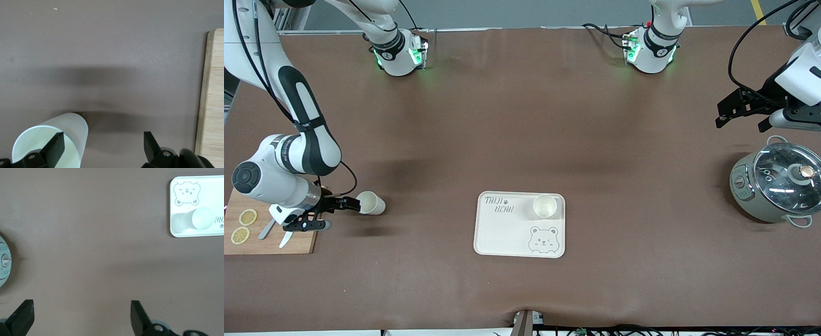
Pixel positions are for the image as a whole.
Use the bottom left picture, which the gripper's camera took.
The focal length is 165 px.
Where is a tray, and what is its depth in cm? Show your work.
Position in the image: (210, 188)
Edge pixels: (198, 176), (198, 236)
Size in the image = 236 − 176 = 60 px
Actual size ≈ 22.3 cm
Distance = focal length × actual size / size in the image = 165 × 22.3 / 60 = 61.3 cm
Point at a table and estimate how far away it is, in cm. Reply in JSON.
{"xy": [82, 245], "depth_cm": 61.2}
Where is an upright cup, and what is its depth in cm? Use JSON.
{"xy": [201, 219], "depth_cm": 52.7}
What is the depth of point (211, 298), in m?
0.652
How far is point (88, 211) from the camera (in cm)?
60.2
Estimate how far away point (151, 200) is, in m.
0.608
